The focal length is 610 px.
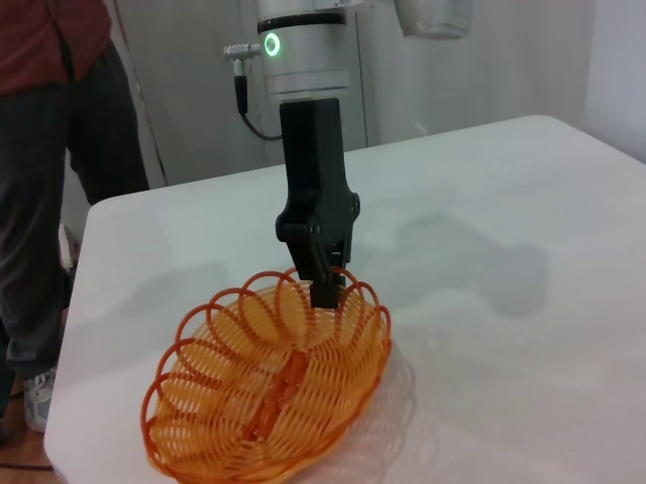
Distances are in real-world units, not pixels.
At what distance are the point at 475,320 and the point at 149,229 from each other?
1.171ft

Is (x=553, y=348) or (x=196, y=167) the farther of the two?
(x=196, y=167)

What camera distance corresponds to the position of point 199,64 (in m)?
1.771

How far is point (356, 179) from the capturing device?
717 millimetres

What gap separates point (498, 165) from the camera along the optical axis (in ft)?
2.359

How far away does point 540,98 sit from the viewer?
0.929 meters

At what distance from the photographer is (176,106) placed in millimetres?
1847

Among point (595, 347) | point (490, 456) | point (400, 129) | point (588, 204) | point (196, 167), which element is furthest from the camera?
point (196, 167)

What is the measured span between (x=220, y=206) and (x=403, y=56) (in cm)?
99.7

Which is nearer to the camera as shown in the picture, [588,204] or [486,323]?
[486,323]

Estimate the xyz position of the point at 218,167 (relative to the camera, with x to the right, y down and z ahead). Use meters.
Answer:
(-0.362, -0.247, 1.989)

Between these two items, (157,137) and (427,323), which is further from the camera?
(157,137)

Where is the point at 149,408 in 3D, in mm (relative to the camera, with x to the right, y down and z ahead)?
(-123, 113, 421)

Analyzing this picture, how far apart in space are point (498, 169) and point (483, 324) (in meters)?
0.290

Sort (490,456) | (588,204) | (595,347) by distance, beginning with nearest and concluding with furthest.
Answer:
(490,456), (595,347), (588,204)

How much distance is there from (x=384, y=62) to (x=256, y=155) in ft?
1.690

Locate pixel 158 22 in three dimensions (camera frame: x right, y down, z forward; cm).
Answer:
(-46.9, -60.8, 169.3)

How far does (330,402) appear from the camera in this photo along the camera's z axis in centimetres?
38.9

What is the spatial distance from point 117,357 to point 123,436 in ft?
0.275

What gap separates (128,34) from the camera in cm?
171.8

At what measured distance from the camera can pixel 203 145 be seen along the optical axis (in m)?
1.936

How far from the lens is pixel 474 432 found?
38.5 centimetres

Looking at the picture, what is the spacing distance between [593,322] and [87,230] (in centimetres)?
50.2
